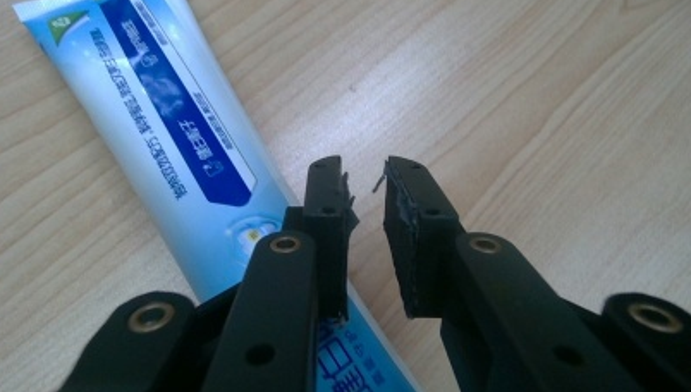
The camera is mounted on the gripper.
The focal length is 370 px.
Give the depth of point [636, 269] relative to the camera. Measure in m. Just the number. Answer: 0.140
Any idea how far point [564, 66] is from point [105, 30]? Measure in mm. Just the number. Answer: 184
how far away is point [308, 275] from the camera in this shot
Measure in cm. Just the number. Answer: 6.6
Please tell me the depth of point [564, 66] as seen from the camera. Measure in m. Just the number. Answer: 0.164
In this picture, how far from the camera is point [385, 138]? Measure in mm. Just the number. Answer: 146
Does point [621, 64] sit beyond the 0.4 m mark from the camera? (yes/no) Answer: no
